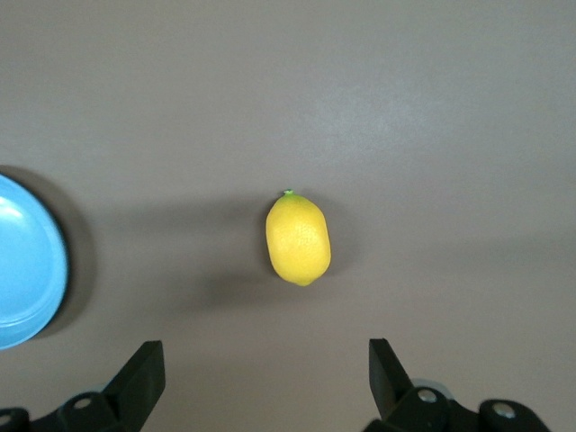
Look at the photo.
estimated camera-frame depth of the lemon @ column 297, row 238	30.8 cm
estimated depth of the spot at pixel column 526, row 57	32.9 cm
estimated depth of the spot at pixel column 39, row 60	34.4 cm
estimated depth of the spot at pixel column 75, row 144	35.6 cm
